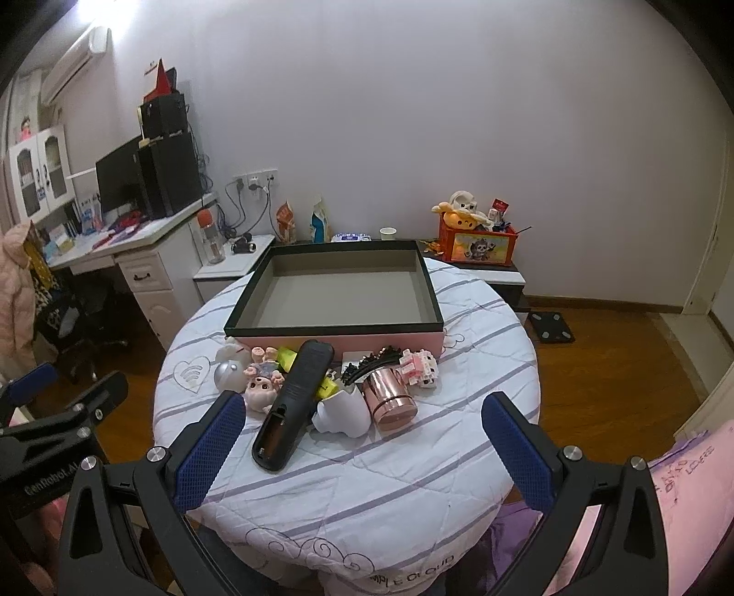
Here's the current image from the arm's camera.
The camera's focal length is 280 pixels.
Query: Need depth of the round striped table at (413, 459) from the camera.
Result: Approx. 25.4 cm.
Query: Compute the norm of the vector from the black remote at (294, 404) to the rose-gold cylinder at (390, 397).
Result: Approx. 9.8 cm.
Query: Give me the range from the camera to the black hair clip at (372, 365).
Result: Approx. 31.3 cm.
